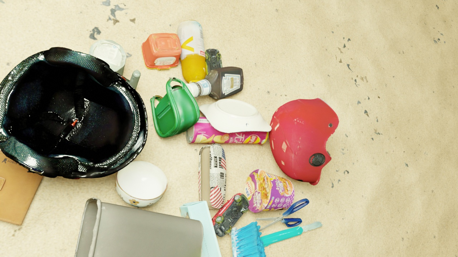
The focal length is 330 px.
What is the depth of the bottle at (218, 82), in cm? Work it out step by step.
Endpoints: (189, 90), (243, 73)
Actual size ≈ 14.7 cm
Size in pixels = √((243 − 189)² + (90 − 73)²) = 57 px
Distance from the camera = focal length × actual size / size in pixels = 330 × 14.7 / 57 = 85.1 cm
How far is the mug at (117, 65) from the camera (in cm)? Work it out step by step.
Endpoints: (91, 44), (138, 80)
Actual size ≈ 13.8 cm
Size in pixels = √((138 − 91)² + (80 − 44)²) = 59 px
Distance from the camera = focal length × actual size / size in pixels = 330 × 13.8 / 59 = 77.2 cm
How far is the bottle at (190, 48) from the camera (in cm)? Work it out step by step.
Endpoints: (188, 20), (195, 82)
Actual size ≈ 16.6 cm
Size in pixels = √((195 − 188)² + (82 − 20)²) = 62 px
Distance from the camera = focal length × actual size / size in pixels = 330 × 16.6 / 62 = 88.4 cm
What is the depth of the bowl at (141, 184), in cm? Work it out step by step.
Endpoints: (115, 183), (167, 183)
Actual size ≈ 11.6 cm
Size in pixels = 167 − 115 = 52 px
Distance from the camera = focal length × actual size / size in pixels = 330 × 11.6 / 52 = 73.6 cm
